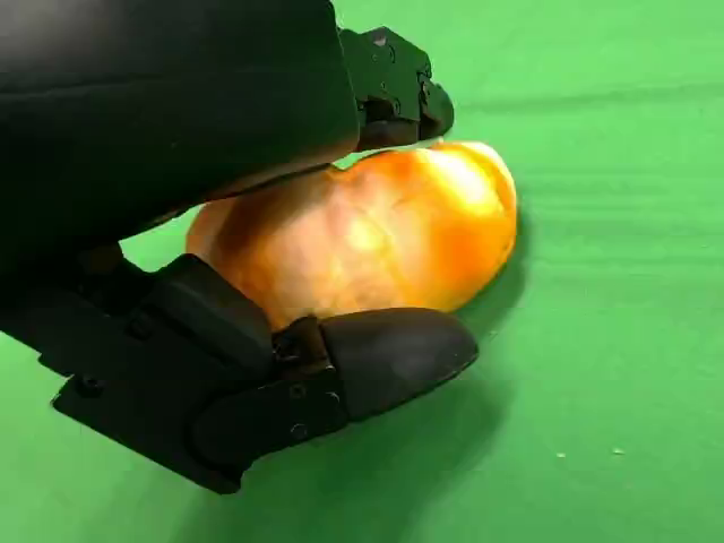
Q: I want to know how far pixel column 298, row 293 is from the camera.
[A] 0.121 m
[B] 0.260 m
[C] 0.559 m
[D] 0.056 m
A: A
